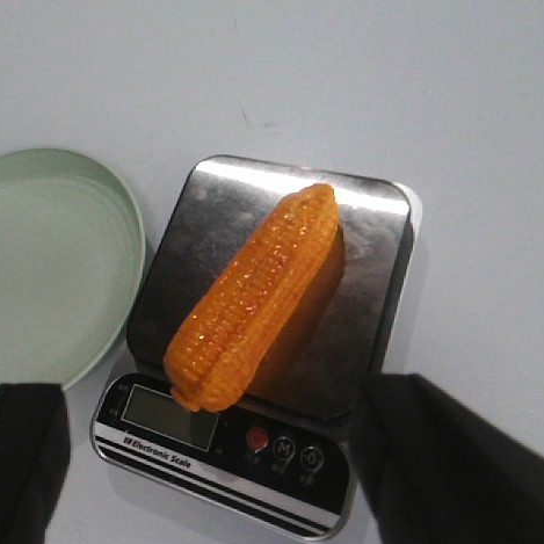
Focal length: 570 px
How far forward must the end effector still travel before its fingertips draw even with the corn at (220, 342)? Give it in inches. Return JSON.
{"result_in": 5.6}
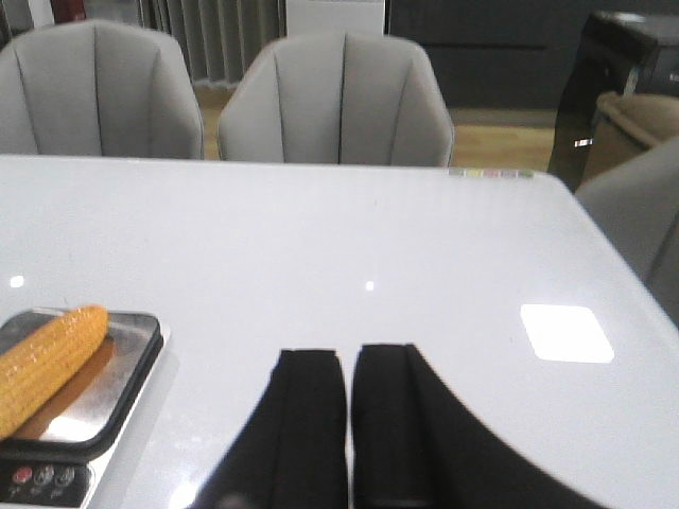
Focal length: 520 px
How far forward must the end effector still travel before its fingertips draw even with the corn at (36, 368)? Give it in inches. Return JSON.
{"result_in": 8.6}
